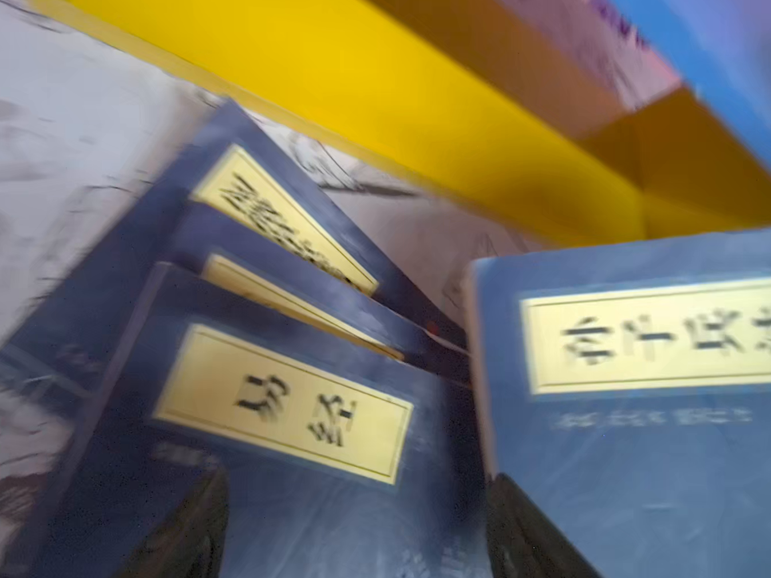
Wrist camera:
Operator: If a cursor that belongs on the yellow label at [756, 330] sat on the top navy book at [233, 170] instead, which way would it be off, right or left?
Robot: left
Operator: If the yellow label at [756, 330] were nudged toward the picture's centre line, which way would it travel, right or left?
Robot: left
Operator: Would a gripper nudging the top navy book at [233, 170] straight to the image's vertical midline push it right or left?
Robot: right
